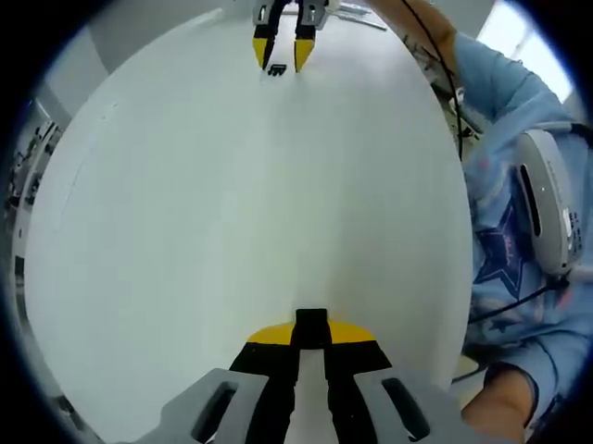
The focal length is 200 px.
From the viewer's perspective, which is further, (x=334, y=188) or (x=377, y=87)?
(x=377, y=87)

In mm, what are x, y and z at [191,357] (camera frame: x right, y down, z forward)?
(-87, 95, 108)

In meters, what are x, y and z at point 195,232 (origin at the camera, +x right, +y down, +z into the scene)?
(-0.084, 0.000, 0.133)

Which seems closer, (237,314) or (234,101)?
(237,314)

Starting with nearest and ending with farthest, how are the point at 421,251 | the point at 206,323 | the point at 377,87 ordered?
the point at 206,323
the point at 421,251
the point at 377,87

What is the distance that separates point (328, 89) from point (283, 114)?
7.2 centimetres

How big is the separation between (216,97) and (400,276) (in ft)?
0.873

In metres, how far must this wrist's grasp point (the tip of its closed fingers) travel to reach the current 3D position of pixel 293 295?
0.010

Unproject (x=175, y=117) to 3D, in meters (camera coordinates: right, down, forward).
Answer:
(-0.155, -0.138, 0.166)

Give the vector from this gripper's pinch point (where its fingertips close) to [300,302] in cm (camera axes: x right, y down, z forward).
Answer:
(-0.1, -0.4, 0.1)

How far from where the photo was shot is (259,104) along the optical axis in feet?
0.563

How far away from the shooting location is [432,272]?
13.5 cm

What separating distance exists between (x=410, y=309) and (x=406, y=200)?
0.295 feet

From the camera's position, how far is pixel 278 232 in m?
0.137

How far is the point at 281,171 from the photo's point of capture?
0.491ft

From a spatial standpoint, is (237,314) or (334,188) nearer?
(237,314)

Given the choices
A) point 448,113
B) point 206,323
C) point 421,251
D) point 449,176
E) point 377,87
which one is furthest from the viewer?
point 448,113

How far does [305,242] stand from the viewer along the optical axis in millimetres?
136

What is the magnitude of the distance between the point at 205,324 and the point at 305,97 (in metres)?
0.232

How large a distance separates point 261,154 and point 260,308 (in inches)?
4.79

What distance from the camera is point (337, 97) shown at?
180mm

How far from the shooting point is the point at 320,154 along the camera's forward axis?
0.514ft

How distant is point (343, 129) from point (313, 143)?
3.7cm

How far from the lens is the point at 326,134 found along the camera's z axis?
0.536ft

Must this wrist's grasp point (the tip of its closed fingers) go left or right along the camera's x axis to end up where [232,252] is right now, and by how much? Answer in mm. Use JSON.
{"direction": "left", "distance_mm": 49}

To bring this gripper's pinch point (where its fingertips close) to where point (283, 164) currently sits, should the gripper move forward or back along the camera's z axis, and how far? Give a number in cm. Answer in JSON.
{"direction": "forward", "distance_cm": 2.8}

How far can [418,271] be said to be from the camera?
135 mm
